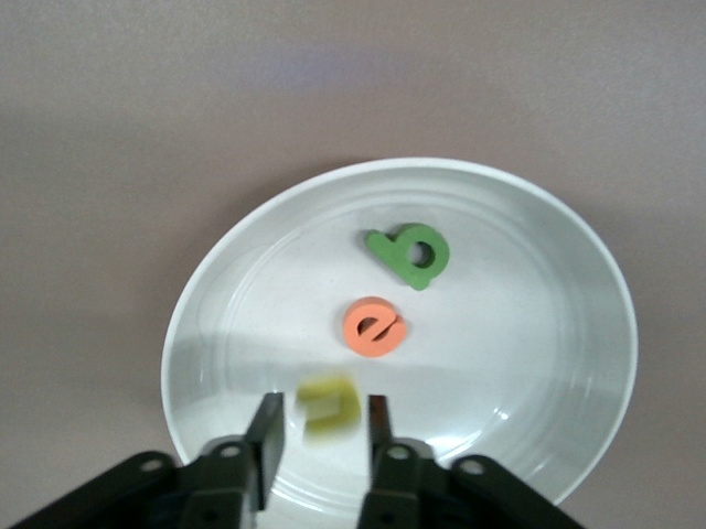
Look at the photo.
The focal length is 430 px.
The actual distance between the point at (109, 390) and the beige plate at (519, 332) is close to 19.3 cm.
The estimated depth of the beige plate at (519, 332) from the camera is 19.5 cm.
By my estimate, the point at (109, 390) is 20.0 cm from the camera.
The point at (152, 287) appears at a camera distance of 18.5 cm.
The range from the camera to the point at (71, 384) is 19.8 cm.
